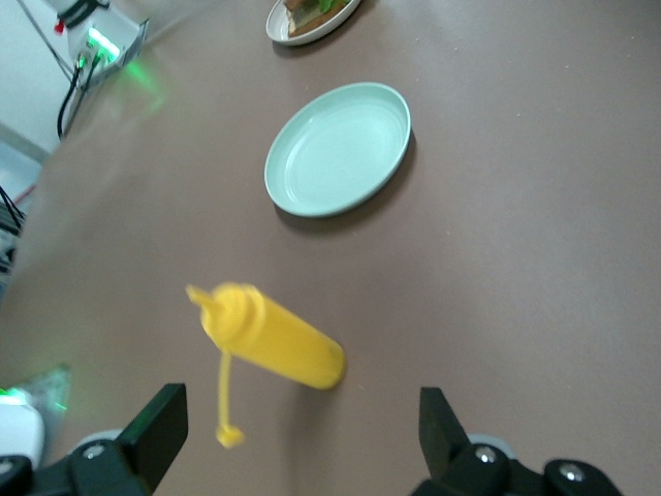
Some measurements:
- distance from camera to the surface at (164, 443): 5.1 in.
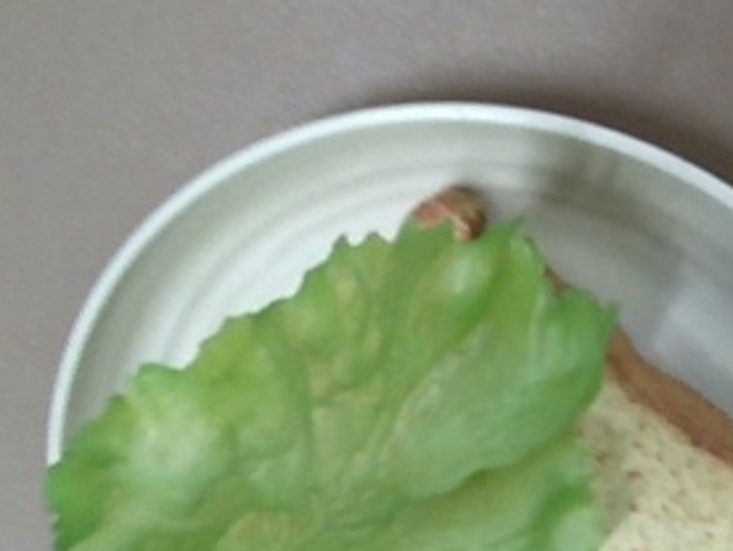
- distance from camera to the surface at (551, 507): 5.8 in.
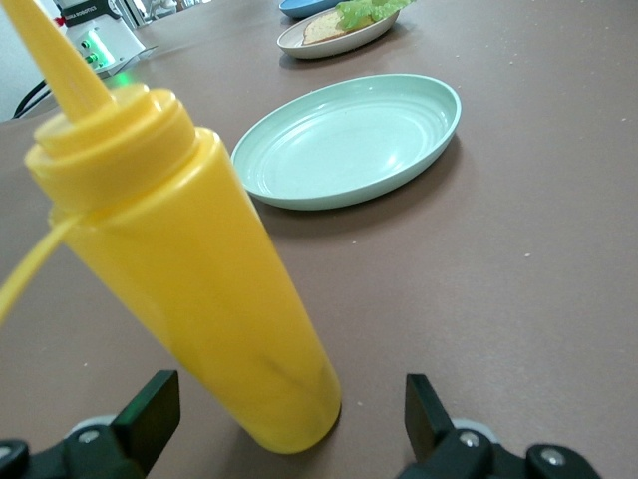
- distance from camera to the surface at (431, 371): 7.0 in.
